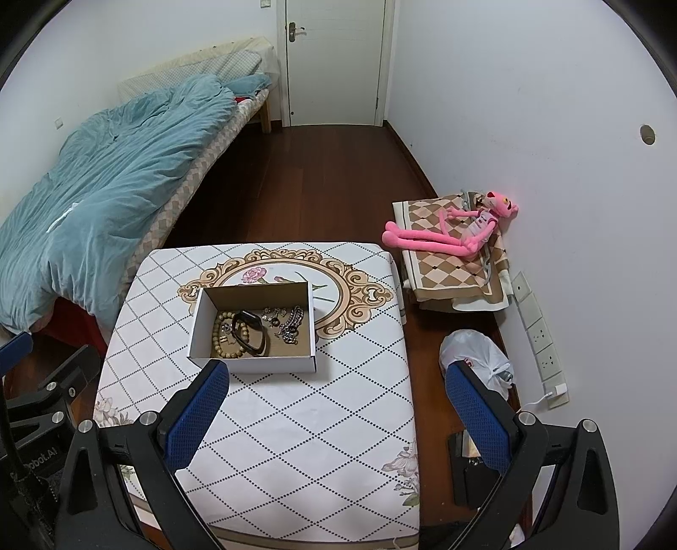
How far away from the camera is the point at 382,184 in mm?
1491

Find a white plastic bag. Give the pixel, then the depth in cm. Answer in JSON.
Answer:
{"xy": [473, 355], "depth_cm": 69.7}

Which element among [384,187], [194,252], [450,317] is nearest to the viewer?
[194,252]

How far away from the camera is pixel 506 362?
0.645 meters

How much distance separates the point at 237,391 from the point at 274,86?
2.206 metres

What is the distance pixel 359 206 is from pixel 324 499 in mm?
1309

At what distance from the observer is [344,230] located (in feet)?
4.039

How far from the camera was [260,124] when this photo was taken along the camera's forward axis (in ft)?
6.483

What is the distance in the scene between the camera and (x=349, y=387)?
1.199 feet

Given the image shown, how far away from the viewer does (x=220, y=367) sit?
9.9 centimetres

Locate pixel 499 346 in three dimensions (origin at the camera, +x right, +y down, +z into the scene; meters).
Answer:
(0.589, 0.213, 0.797)

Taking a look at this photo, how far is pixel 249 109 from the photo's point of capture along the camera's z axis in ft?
4.089

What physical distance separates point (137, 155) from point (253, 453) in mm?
924

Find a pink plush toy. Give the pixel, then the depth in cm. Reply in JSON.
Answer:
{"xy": [457, 233], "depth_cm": 89.2}

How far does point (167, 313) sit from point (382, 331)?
0.399 meters

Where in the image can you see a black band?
[250, 334]

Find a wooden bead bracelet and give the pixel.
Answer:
(222,334)

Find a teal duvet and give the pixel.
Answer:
[93, 190]

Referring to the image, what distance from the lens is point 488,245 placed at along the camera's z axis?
2.636 ft

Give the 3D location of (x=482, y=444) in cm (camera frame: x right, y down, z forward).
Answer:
(5.0, 5.4, 6.8)

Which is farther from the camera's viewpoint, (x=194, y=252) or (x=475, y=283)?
(x=475, y=283)

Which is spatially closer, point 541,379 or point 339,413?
point 339,413

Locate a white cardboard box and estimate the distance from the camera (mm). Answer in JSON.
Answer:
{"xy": [253, 364], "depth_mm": 332}
